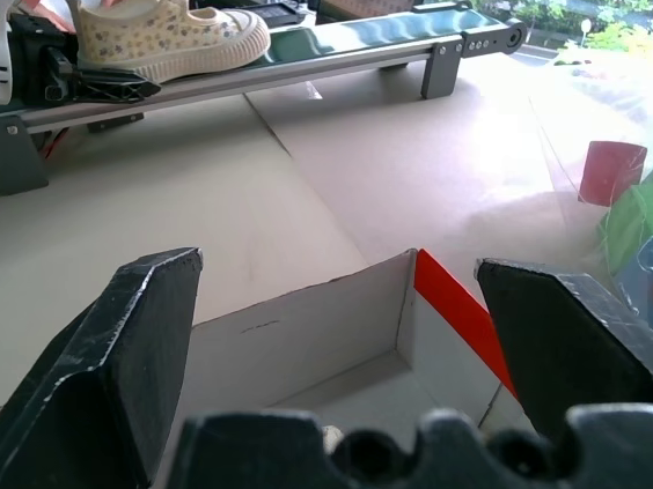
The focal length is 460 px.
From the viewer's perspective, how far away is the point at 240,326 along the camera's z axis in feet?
0.632

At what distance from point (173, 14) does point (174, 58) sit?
3.4 cm

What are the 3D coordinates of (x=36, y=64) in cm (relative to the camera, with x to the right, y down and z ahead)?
(-21.6, -13.5, 33.2)

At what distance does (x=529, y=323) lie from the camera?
0.271ft

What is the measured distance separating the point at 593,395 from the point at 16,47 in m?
0.395

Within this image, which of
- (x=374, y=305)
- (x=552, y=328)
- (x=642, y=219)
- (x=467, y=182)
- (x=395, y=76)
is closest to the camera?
(x=552, y=328)

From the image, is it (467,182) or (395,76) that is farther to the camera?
(395,76)

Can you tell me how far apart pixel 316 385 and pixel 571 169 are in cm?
25.9

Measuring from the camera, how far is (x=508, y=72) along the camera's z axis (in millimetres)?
603

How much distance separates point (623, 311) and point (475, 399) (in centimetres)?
16.6

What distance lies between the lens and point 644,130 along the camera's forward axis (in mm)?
330

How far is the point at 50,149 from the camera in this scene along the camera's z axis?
1.383 ft

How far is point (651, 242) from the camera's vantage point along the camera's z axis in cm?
29.6

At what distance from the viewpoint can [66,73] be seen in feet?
1.090

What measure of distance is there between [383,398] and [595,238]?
0.700 ft

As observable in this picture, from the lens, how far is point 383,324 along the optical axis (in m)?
0.246

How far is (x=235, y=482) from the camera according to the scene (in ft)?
0.135

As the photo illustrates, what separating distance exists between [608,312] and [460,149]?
1.356ft

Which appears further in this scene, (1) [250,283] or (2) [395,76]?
(2) [395,76]

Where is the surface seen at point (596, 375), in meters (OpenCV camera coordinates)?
(0.038, 0.019, 0.066)

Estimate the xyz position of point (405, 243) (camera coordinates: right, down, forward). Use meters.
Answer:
(0.061, -0.001, 0.355)

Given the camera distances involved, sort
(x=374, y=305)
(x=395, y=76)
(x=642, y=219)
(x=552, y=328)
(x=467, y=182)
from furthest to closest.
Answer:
(x=395, y=76) > (x=467, y=182) > (x=642, y=219) > (x=374, y=305) > (x=552, y=328)
